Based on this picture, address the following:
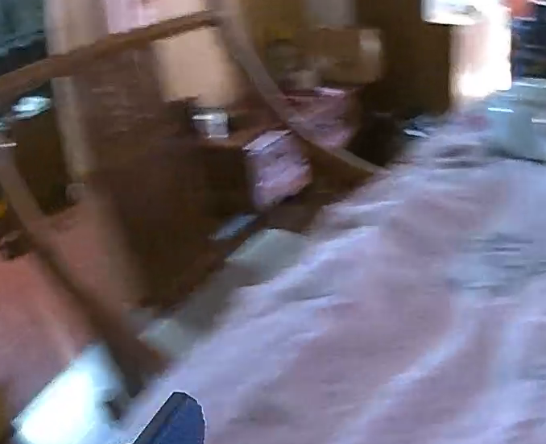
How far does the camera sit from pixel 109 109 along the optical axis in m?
0.762

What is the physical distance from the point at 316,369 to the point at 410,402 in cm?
6.2

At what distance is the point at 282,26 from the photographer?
2.450m

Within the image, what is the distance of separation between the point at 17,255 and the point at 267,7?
2.030 m

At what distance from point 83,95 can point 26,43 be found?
10.866 ft

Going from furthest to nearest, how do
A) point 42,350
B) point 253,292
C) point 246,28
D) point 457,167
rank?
point 246,28 → point 42,350 → point 457,167 → point 253,292

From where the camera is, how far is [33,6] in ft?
10.817

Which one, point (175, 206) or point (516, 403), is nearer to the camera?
point (516, 403)

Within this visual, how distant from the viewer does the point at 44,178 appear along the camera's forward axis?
125.34 inches

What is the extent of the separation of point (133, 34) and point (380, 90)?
1.934 metres

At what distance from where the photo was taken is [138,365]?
1.782 ft

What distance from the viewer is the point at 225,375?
0.306 metres

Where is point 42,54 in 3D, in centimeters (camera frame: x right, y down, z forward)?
(-188.5, -129.3, 345.6)

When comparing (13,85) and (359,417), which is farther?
(13,85)

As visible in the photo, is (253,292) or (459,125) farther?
(459,125)

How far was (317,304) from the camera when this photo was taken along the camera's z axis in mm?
348

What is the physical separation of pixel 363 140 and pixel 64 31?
1481 mm

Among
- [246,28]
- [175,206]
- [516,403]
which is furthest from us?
[246,28]

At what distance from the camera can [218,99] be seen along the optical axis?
2197mm

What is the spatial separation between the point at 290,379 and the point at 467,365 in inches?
4.59

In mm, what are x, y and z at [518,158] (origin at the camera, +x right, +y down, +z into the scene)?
(302, -84, 561)

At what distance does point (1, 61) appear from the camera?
10.547 feet

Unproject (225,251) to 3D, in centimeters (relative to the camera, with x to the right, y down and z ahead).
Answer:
(-9.4, 5.6, 98.1)
